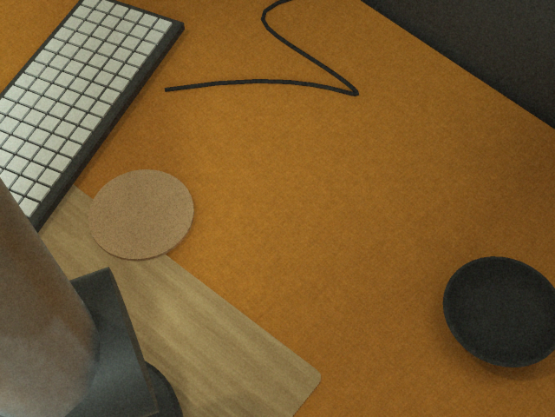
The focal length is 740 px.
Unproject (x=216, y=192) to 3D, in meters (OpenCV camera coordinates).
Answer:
(-0.061, -0.016, 0.745)

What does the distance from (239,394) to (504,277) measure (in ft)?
0.860

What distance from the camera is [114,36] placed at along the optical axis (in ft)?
2.740

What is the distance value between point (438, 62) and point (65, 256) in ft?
1.486

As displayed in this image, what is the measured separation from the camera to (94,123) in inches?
30.28

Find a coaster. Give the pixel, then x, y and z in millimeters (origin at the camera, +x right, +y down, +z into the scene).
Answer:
[140,215], at (-133, 6, 725)

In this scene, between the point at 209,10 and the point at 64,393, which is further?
the point at 209,10

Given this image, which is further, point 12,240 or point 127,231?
point 127,231

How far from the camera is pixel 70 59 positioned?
821mm

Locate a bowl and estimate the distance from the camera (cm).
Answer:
(501, 311), 66.9 cm

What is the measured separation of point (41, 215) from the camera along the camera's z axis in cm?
71.5

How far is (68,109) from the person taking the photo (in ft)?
2.563

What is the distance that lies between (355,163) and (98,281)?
1.216 feet

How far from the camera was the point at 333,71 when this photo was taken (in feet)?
2.698

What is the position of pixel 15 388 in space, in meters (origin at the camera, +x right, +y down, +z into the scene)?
(-0.121, 0.083, 0.344)

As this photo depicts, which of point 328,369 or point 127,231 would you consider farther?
point 127,231

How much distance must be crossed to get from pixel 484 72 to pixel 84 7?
0.461m

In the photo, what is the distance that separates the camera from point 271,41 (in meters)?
0.854

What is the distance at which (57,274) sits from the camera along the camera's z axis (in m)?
0.332

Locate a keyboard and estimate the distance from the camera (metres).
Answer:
(75, 97), 0.788 metres
